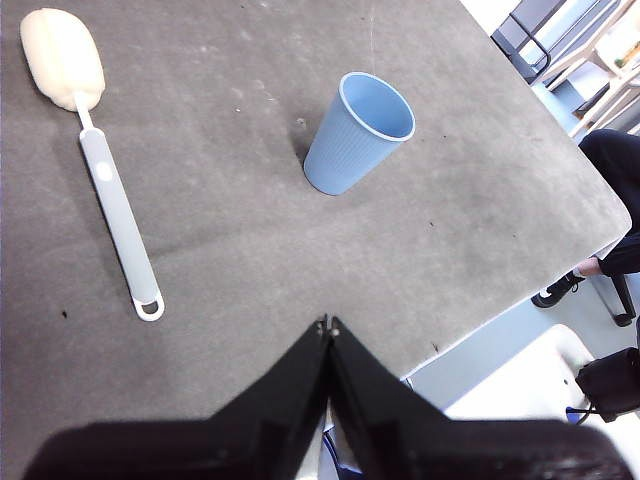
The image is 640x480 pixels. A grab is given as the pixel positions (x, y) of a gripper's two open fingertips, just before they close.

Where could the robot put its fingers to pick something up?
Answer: [[322, 104], [398, 155]]

